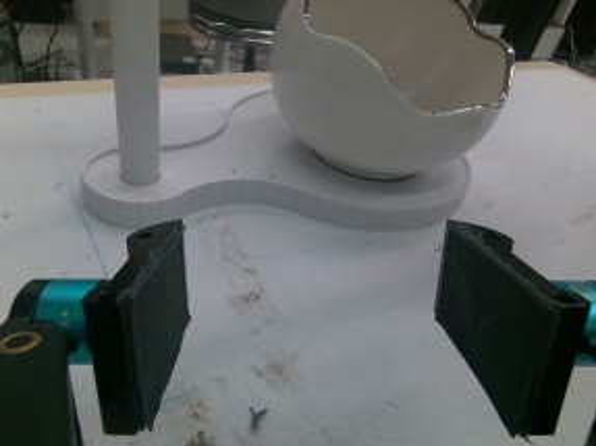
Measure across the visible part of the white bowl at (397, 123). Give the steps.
Real size ≈ 13.0 cm
Edge pixels: (273, 89), (507, 89)
Size in the image = 507 - 273 = 234 px
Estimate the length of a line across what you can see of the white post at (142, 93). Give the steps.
Real size ≈ 1.9 cm
Edge pixels: (115, 93), (158, 93)
Size in the image = 158 - 115 = 43 px
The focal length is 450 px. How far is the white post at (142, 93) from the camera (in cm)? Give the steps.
Depth = focal length × real size / size in the image = 450 × 1.9 / 43 = 19.9 cm
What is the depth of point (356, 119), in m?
0.226
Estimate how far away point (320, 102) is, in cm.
23.1
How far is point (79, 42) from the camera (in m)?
1.554
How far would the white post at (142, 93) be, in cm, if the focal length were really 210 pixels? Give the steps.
Depth = focal length × real size / size in the image = 210 × 1.9 / 43 = 9.3 cm
